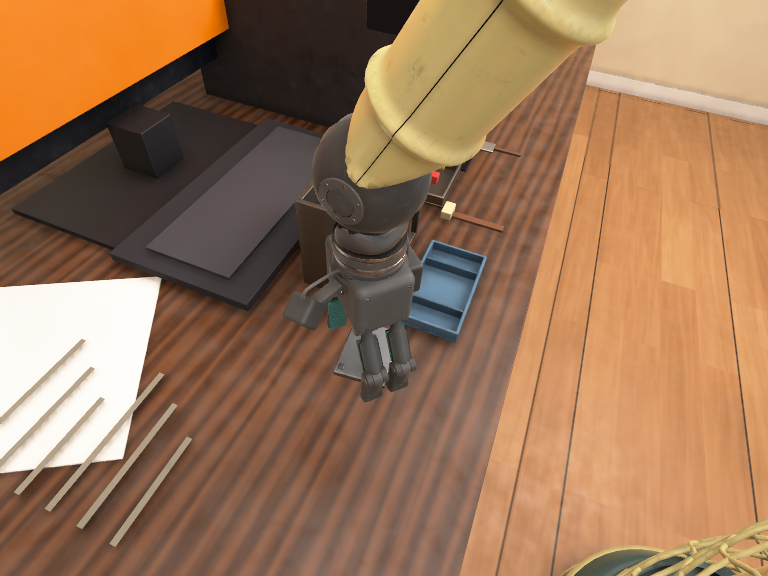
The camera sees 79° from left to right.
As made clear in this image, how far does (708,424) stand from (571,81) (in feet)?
3.776

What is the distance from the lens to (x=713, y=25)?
2.600 metres

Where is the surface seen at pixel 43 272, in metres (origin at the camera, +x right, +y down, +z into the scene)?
(-0.549, -0.025, 0.752)

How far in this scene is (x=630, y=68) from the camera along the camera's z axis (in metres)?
2.895

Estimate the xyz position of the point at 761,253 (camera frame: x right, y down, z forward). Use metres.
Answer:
(1.654, -0.151, 2.046)

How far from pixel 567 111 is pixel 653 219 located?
124.1cm

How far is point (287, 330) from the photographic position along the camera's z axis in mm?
705

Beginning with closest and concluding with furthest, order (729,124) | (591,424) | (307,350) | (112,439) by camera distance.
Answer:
(112,439) < (307,350) < (591,424) < (729,124)

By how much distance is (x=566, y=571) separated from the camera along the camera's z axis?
115.8 centimetres

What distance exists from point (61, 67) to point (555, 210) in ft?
6.376

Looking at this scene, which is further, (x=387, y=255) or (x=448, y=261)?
(x=448, y=261)

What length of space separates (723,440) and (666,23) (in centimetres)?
239.8

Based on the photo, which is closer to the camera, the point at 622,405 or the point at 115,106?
the point at 115,106

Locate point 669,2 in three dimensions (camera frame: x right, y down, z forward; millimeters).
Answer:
(1592, -1592, 2603)

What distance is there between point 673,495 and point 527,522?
44.7cm

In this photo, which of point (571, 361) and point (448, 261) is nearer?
point (448, 261)

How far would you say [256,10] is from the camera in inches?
37.46

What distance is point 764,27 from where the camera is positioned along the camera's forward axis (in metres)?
2.524

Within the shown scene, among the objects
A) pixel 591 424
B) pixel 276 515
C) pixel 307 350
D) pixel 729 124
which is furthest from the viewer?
pixel 729 124

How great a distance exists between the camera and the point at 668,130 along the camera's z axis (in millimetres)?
2707

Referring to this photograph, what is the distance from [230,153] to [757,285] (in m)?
2.097

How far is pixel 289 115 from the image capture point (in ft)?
3.620

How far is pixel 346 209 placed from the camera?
1.043ft
